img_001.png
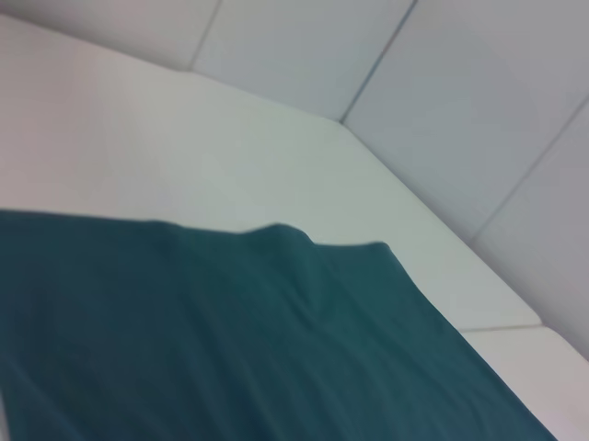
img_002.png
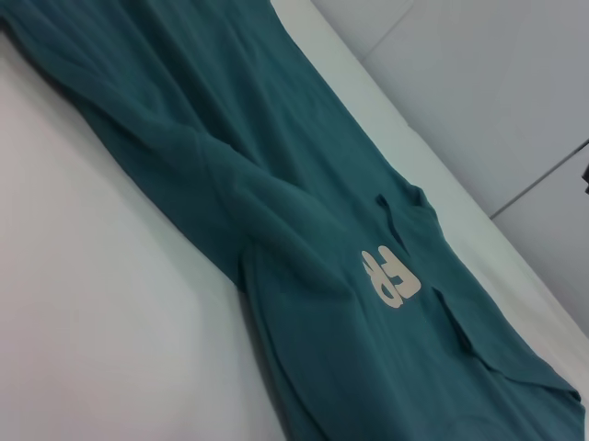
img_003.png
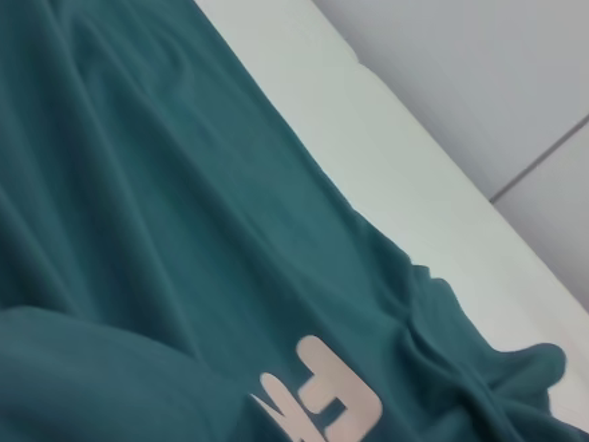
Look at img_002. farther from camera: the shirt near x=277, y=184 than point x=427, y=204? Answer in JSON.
{"answer": false}
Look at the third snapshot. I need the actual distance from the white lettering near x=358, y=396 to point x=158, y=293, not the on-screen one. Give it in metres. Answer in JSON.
{"answer_m": 0.119}
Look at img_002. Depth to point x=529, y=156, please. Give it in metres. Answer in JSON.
{"answer_m": 0.912}
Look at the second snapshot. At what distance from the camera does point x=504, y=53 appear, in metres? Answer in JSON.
{"answer_m": 0.935}
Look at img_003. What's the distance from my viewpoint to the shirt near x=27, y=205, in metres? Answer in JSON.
{"answer_m": 0.299}
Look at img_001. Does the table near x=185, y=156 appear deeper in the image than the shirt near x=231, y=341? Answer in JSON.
{"answer": true}
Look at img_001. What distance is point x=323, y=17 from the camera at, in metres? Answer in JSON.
{"answer_m": 1.007}
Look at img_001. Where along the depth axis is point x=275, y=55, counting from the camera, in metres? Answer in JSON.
{"answer_m": 1.008}
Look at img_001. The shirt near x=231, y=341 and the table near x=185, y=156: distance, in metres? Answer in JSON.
{"answer_m": 0.308}
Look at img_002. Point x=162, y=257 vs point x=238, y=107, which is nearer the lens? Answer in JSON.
{"answer": "point x=162, y=257"}
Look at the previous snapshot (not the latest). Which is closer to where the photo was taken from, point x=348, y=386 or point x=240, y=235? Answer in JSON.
{"answer": "point x=348, y=386"}
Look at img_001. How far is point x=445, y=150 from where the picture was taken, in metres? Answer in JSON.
{"answer_m": 1.046}
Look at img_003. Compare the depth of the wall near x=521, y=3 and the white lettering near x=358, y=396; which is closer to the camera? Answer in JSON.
{"answer": "white lettering"}
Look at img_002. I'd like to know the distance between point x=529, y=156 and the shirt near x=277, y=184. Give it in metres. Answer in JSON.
{"answer_m": 0.727}
